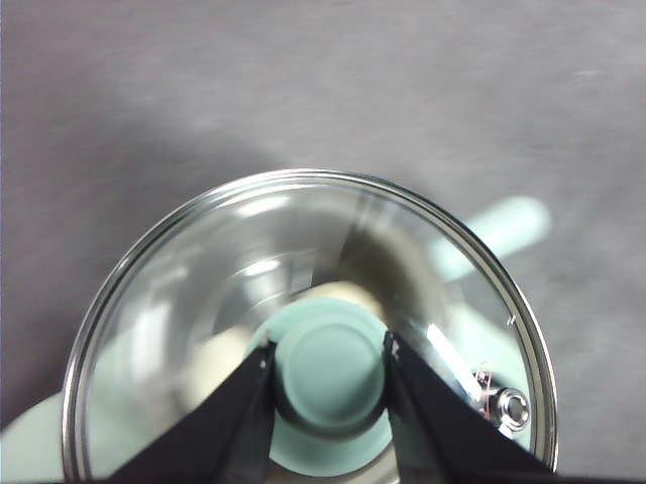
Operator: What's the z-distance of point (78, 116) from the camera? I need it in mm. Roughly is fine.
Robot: 400
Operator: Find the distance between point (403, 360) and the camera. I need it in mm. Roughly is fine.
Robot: 104
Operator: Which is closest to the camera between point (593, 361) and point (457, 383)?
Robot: point (457, 383)
